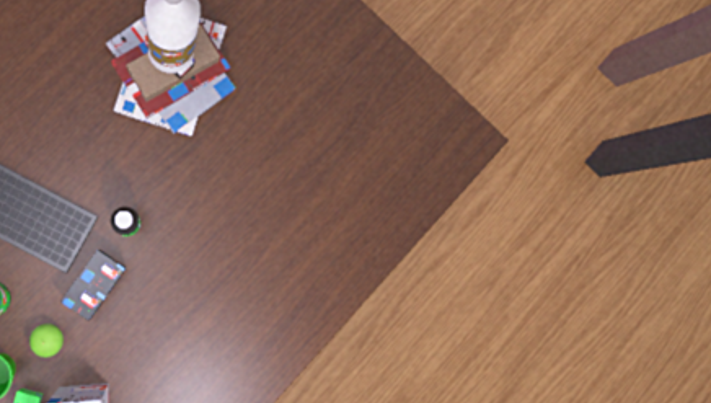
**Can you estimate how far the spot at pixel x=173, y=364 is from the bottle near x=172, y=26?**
approx. 0.69 metres

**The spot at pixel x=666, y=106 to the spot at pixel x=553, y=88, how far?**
approx. 0.41 metres

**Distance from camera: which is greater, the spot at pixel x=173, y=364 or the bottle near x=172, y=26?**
the spot at pixel x=173, y=364

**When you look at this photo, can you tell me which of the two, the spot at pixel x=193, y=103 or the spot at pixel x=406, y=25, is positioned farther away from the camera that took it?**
the spot at pixel x=406, y=25

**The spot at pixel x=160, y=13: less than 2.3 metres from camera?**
yes

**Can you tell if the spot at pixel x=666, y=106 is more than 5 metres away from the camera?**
no

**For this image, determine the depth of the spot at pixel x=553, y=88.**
approx. 2.59 metres

